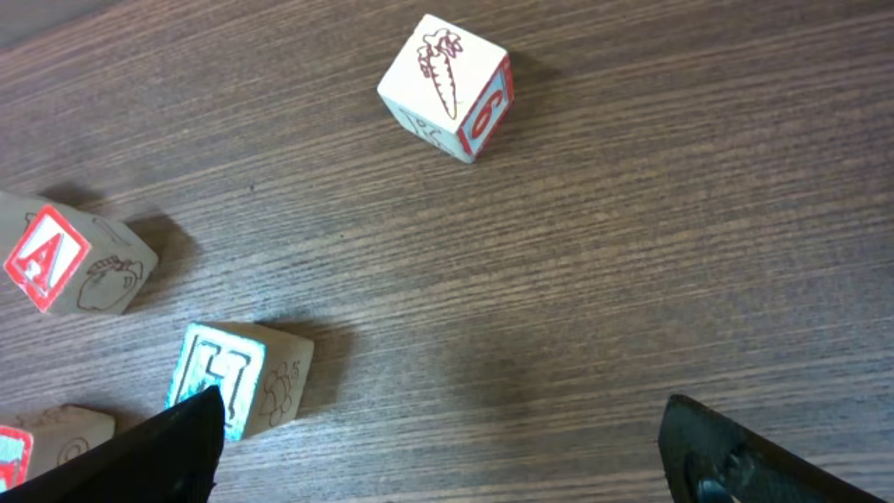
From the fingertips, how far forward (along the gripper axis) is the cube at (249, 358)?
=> About 4.0 cm along the axis.
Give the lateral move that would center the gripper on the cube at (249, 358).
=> I'd say 5.9 cm to the left.
